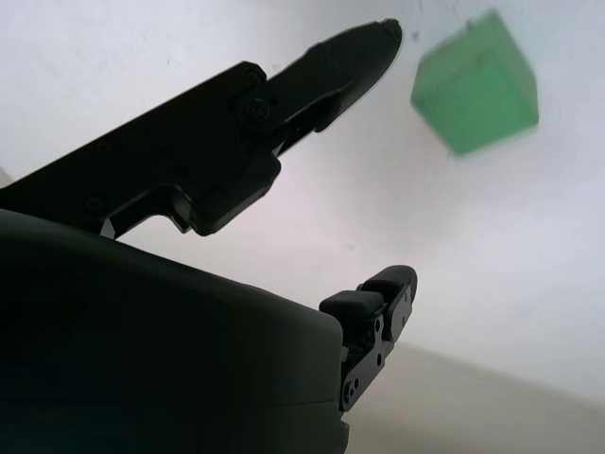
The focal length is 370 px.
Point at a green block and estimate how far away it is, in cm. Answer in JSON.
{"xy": [475, 84], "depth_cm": 18.8}
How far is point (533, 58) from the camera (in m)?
0.213
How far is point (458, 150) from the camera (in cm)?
22.6
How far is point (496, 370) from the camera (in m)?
0.597
